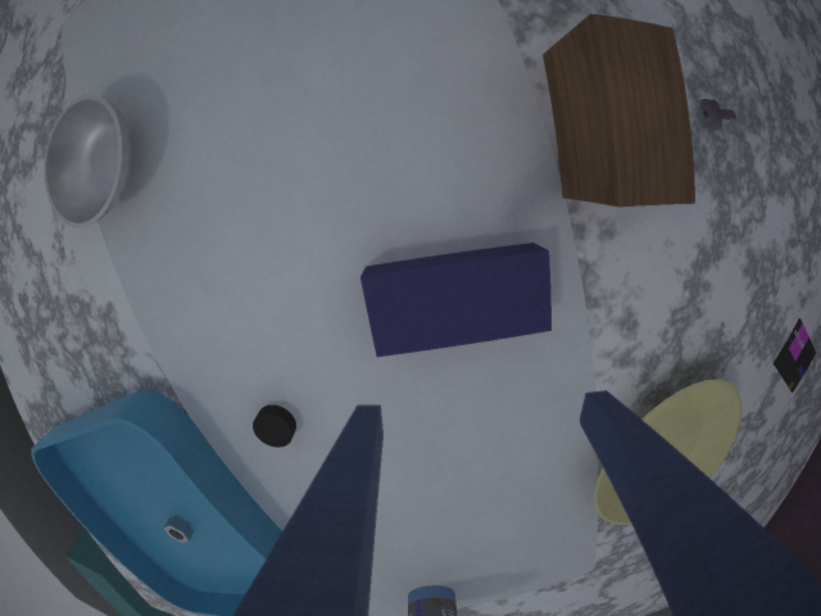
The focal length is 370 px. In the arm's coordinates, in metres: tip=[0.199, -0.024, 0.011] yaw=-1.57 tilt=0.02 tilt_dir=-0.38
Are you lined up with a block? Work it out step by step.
Block: pixel (458, 298)
Where the gripper would land: (453, 309)
Offset right in the image ≈ 0.003 m
Offset up in the image ≈ 0.006 m
Image right, in the arm's axes = (cos(yaw), sin(yaw)) = (cos(-1.57), sin(-1.57)) = (0.001, -1.000)
Image up, in the arm's axes = (-sin(yaw), cos(yaw)) = (1.000, 0.001)
Move = offset right × image right + offset up × image up = 0.003 × (0.001, -1.000) + 0.006 × (1.000, 0.001) = (0.006, -0.003) m
New position = tip + move = (0.199, -0.024) + (0.006, -0.003) = (0.205, -0.027) m
Length of the move = √(0.006² + (-0.003)²) = 0.007 m
Lined up (within 0.02 m)? 0.007 < 0.02, so yes
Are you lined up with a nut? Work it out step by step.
Nut: pixel (180, 526)
Where the gripper would land: (453, 309)
Offset right in the image ≈ -0.251 m
Offset up in the image ≈ -0.218 m
Image right, in the arm's axes = (cos(yaw), sin(yaw)) = (cos(-1.57), sin(-1.57)) = (0.001, -1.000)
Image up, in the arm's axes = (-sin(yaw), cos(yaw)) = (1.000, 0.001)
Move = offset right × image right + offset up × image up = -0.251 × (0.001, -1.000) + (-0.218) × (1.000, 0.001) = (-0.218, 0.251) m
New position = tip + move = (0.199, -0.024) + (-0.218, 0.251) = (-0.019, 0.227) m
Length of the move = √((-0.218)² + 0.251²) = 0.332 m
Lined up (within 0.02 m)? 0.332 ≥ 0.02, so no
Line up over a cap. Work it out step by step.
Cap: pixel (275, 426)
Where the gripper would land: (453, 309)
Offset right in the image ≈ -0.110 m
Offset up in the image ≈ -0.080 m
Image right, in the arm's axes = (cos(yaw), sin(yaw)) = (cos(-1.57), sin(-1.57)) = (0.001, -1.000)
Image up, in the arm's axes = (-sin(yaw), cos(yaw)) = (1.000, 0.001)
Move = offset right × image right + offset up × image up = -0.110 × (0.001, -1.000) + (-0.080) × (1.000, 0.001) = (-0.080, 0.110) m
New position = tip + move = (0.199, -0.024) + (-0.080, 0.110) = (0.119, 0.086) m
Length of the move = √((-0.080)² + 0.110²) = 0.136 m
Lined up to begin with (within 0.02 m)? 0.136 ≥ 0.02, so no
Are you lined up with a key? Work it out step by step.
Key: pixel (712, 114)
Where the gripper would land: (453, 309)
Offset right in the image ≈ 0.179 m
Offset up in the image ≈ 0.119 m
Image right, in the arm's axes = (cos(yaw), sin(yaw)) = (cos(-1.57), sin(-1.57)) = (0.001, -1.000)
Image up, in the arm's axes = (-sin(yaw), cos(yaw)) = (1.000, 0.001)
Move = offset right × image right + offset up × image up = 0.179 × (0.001, -1.000) + 0.119 × (1.000, 0.001) = (0.119, -0.179) m
New position = tip + move = (0.199, -0.024) + (0.119, -0.179) = (0.318, -0.203) m
Length of the move = √(0.119² + (-0.179)²) = 0.215 m
Lined up (within 0.02 m)? 0.215 ≥ 0.02, so no
